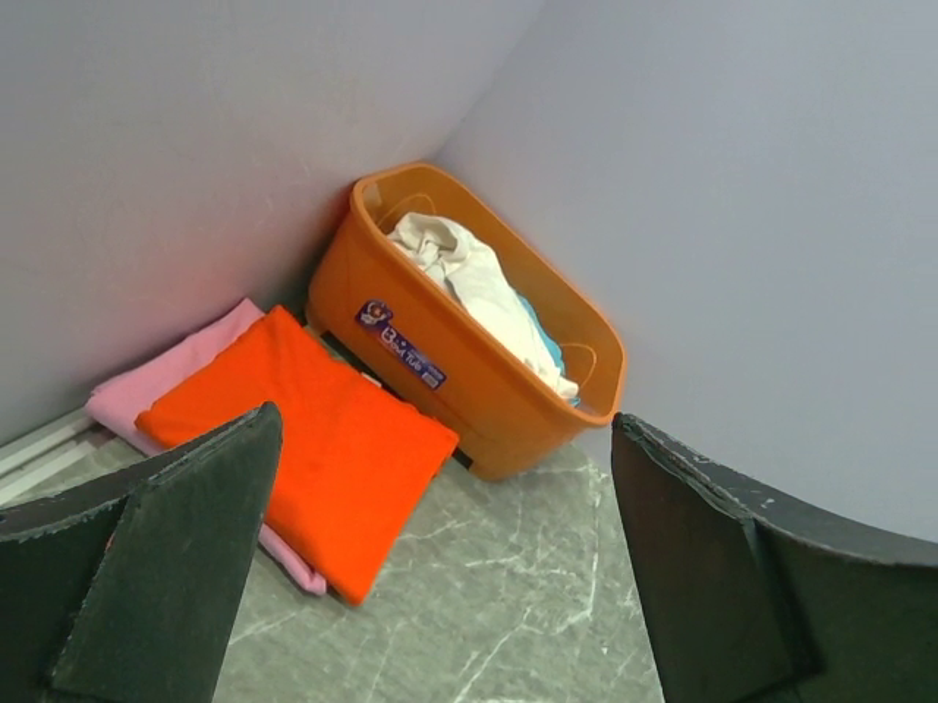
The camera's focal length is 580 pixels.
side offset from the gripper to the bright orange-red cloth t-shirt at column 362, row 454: Left by 9 cm
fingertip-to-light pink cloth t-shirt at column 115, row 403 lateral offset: Left by 28 cm
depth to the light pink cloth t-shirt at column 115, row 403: 45 cm
